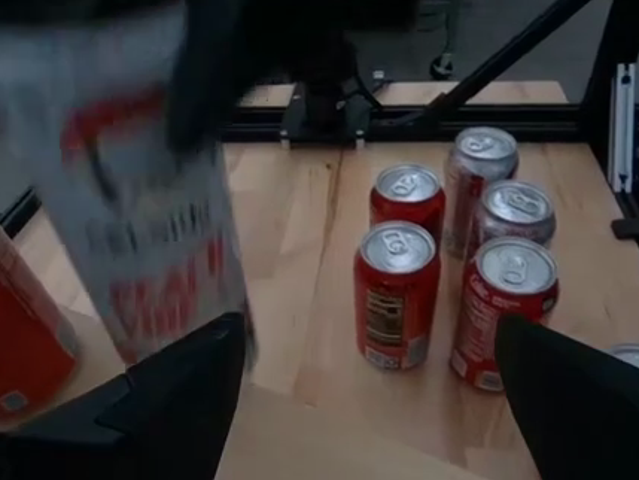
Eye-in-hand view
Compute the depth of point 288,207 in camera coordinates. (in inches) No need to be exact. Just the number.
23

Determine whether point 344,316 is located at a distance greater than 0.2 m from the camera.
Yes.

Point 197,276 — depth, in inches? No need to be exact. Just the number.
6

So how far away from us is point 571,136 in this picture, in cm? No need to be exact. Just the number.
64

